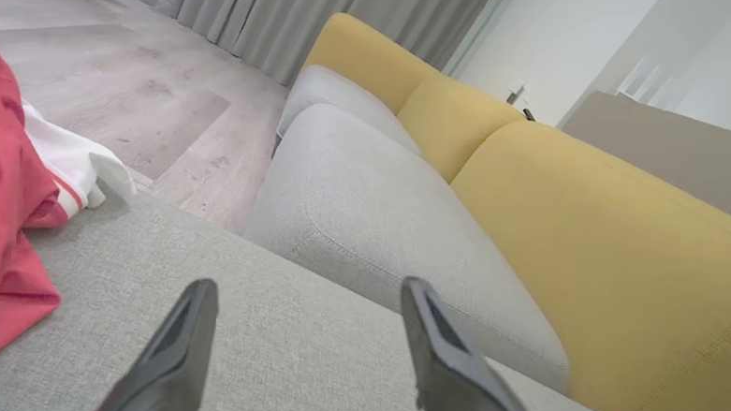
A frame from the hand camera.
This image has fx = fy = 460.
what is distance of point (701,363) to the camera
Options: 101.9 cm | 71.2 cm
71.2 cm
How far into the scene is point (539,233), counting from the camera?
Options: 59.9 cm | 115.6 cm
115.6 cm
Would point (338,240) be farther from the viewpoint than point (135,116)?
Options: No | Yes
No
Under 80 cm from the camera, point (116,140)?
Options: No | Yes
No
How far apart are point (701,363) and point (385,94) in real space, point to point?
Options: 514.4 cm | 1103.9 cm | 239.7 cm | 111.7 cm
239.7 cm
How long would a straight line from point (116,140) to point (539,233) be?
Options: 115.0 cm | 308.3 cm | 188.3 cm
115.0 cm
